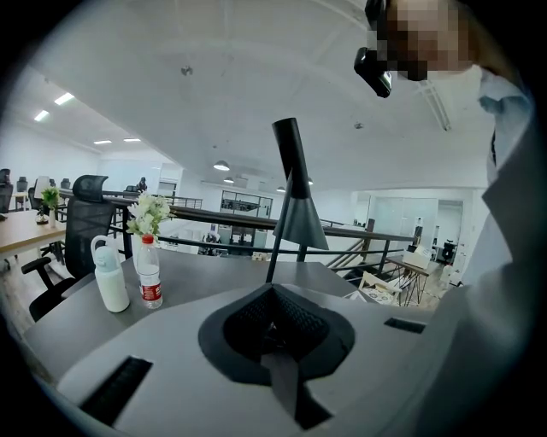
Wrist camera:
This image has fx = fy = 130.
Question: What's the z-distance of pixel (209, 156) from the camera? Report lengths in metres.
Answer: 4.694

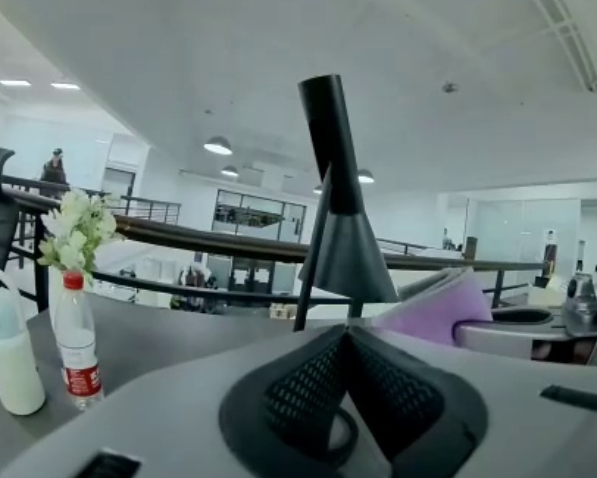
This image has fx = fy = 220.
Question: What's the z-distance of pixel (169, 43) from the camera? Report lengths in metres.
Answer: 2.369

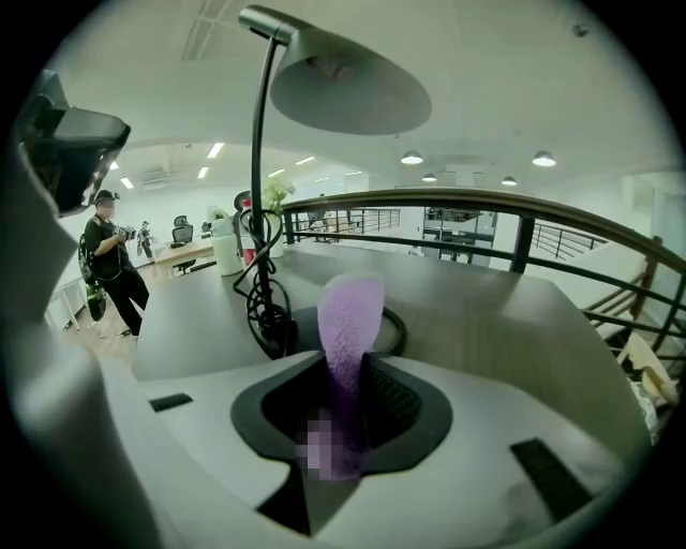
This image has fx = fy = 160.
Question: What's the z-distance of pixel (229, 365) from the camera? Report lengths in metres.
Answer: 0.172

